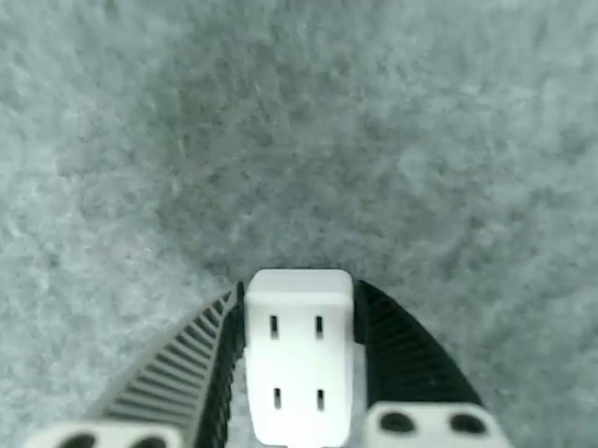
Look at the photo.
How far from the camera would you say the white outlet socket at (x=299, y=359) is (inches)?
4.6 in.
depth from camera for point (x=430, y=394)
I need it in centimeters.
8.1 cm.
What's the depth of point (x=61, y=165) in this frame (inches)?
5.0 in.
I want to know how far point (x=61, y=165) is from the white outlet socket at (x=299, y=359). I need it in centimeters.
9.1 cm.
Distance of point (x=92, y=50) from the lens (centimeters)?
11.9 cm.
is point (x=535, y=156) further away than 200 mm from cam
Nope.
